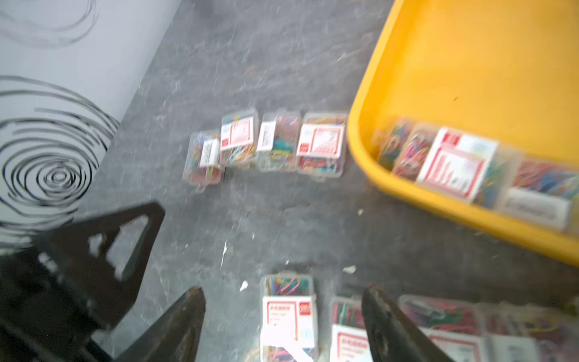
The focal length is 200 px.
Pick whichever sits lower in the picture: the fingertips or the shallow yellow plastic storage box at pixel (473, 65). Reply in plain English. The fingertips are lower in the picture.
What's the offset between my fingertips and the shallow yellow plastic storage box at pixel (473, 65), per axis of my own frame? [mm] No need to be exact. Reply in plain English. 198 mm to the right, 94 mm up and 179 mm forward.
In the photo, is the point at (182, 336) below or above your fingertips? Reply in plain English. The point at (182, 336) appears below the fingertips in the photo.
